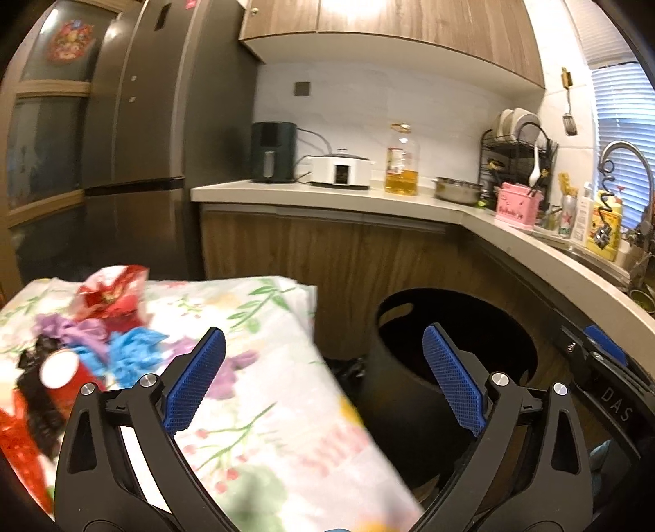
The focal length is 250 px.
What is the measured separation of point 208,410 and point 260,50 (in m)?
1.45

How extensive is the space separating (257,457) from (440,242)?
82.5 cm

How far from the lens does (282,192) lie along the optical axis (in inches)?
31.51

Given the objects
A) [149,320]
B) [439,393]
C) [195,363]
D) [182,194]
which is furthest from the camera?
[182,194]

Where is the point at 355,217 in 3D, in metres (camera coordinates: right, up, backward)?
(0.103, 0.142, -0.816)

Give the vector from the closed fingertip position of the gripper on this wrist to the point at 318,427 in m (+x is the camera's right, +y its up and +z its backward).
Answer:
(-0.006, -0.136, -0.083)

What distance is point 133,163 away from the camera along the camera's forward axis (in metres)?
0.69

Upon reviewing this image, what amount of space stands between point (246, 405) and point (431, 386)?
0.18 m

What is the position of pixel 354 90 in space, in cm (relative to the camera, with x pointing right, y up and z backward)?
(16.1, 93.1, -112.5)

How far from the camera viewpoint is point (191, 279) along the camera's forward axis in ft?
2.98

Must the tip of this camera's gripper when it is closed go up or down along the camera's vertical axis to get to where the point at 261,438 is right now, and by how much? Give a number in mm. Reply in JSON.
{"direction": "down", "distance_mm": 135}

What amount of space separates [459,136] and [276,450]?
1530 millimetres

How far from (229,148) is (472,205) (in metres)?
1.21

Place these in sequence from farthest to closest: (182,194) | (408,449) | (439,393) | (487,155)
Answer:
(487,155), (182,194), (408,449), (439,393)

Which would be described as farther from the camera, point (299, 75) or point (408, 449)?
point (299, 75)

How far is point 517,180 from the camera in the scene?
0.90 metres

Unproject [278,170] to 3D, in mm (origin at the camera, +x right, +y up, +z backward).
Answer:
(-211, 415, -1076)

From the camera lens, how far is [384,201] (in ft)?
2.53

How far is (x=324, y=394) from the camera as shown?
262mm

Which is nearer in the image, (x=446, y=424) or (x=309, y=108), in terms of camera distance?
(x=446, y=424)

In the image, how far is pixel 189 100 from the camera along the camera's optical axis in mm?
664

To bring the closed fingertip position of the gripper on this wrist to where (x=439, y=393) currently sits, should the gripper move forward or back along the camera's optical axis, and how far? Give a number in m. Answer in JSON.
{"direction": "forward", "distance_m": 0.042}

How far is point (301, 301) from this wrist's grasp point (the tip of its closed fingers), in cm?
38.4

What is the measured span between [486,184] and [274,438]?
4.924ft

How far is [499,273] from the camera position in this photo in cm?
52.5

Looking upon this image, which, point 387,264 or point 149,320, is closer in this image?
point 149,320

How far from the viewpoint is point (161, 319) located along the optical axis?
1.088ft
